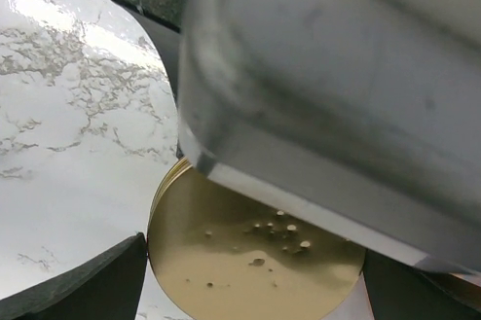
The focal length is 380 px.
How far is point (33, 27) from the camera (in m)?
0.175
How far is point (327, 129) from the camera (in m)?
0.025
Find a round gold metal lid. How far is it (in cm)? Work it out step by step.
Location: (251, 269)
Edge pixels: (150, 220), (332, 310)
Size in pixels = √((332 - 150)² + (310 - 220)²) = 203 px
Actual size ≈ 7.8 cm
Depth = focal length × actual size / size in pixels = 380 × 7.8 / 203 = 14.6 cm
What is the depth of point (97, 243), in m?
0.216
